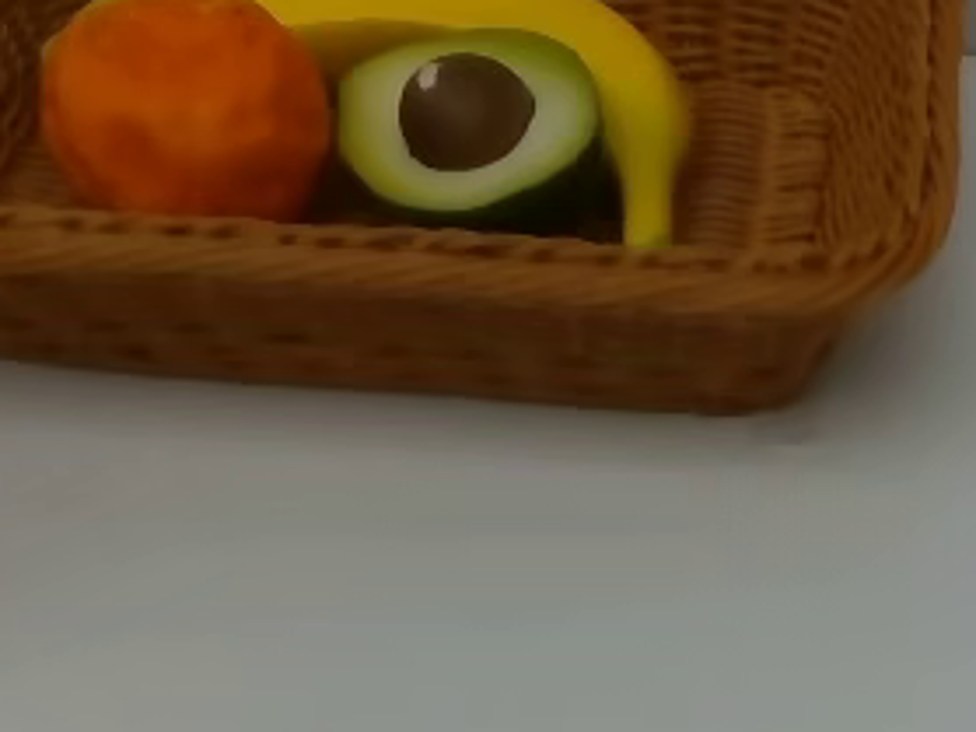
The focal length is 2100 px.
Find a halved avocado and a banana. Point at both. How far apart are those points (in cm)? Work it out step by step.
Halved avocado: at (467, 131), depth ≈ 55.6 cm
Banana: at (351, 8), depth ≈ 60.1 cm
Offset in the image plane ≈ 5.9 cm
Depth offset = 60.1 - 55.6 = 4.5 cm
Distance = √(offset in the image plane² + depth offset²) = √(5.9² + 4.5²) = 7.4 cm
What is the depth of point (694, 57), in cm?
65.3
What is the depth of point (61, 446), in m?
0.556
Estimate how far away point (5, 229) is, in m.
0.505
